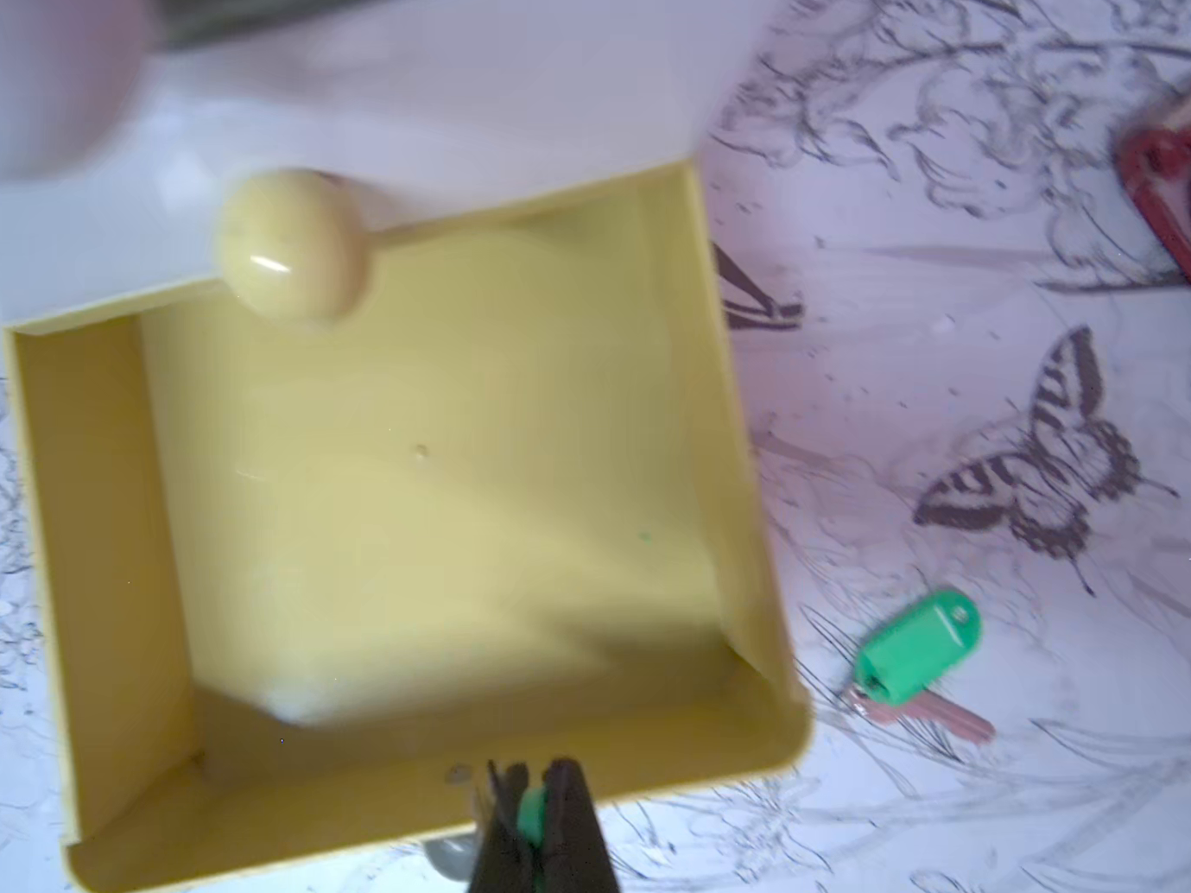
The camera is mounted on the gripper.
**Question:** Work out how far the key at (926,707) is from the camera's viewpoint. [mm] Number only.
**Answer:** 204

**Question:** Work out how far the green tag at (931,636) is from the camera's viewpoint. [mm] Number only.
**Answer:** 204

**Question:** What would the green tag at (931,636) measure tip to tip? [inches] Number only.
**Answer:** 1.9

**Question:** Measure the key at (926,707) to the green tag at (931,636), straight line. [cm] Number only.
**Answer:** 2.4

